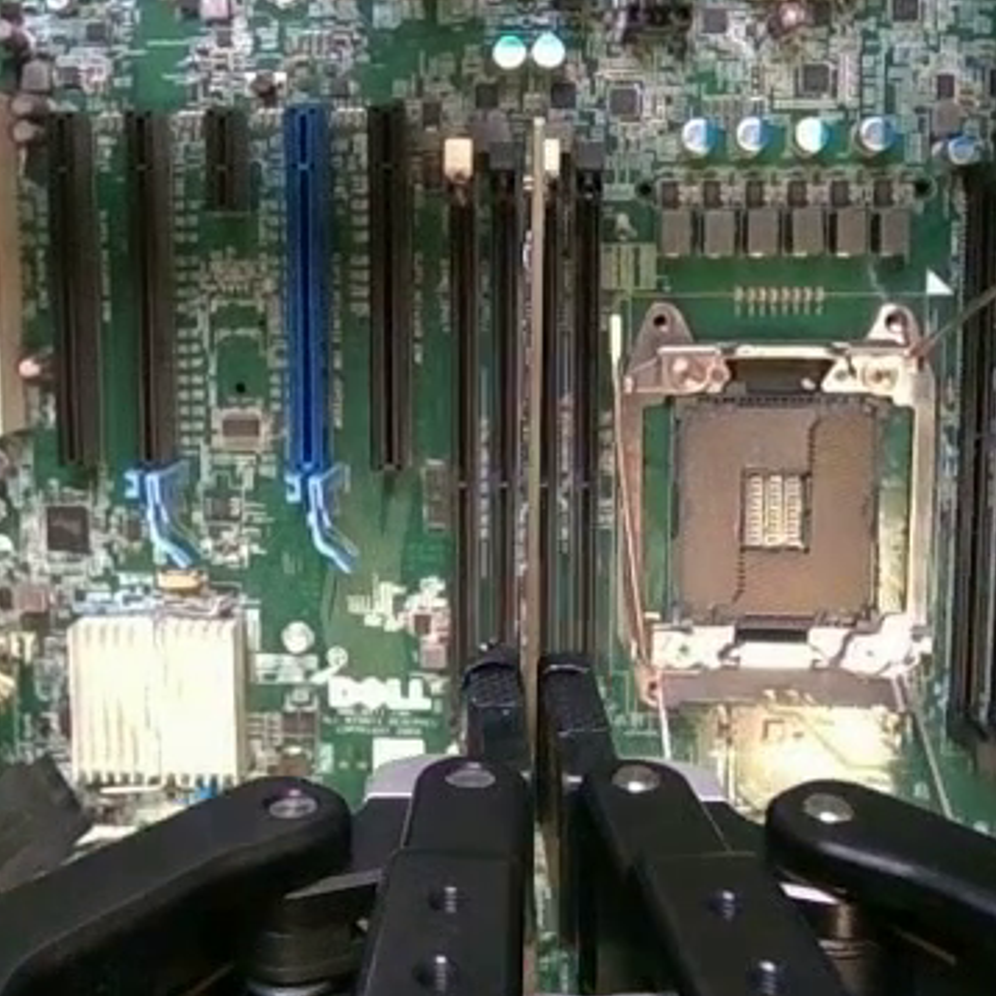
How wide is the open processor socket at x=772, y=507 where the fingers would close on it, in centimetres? 7.5
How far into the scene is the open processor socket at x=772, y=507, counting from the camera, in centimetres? 27.2
